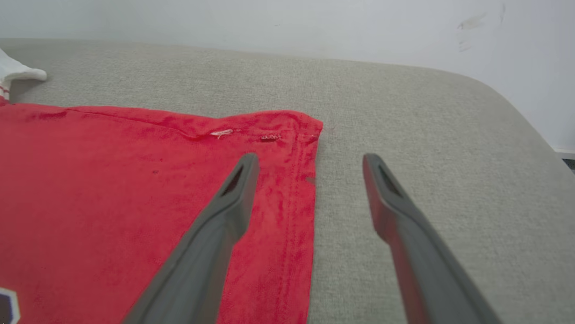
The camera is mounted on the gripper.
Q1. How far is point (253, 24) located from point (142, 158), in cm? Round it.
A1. 40 centimetres

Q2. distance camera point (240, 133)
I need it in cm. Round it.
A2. 21 centimetres

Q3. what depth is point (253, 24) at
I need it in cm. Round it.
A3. 50 centimetres

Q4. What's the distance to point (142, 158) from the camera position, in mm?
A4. 204 millimetres

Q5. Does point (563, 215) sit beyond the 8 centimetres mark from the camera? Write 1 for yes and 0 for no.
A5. 1

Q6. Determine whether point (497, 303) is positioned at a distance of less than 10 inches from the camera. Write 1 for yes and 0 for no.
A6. 1

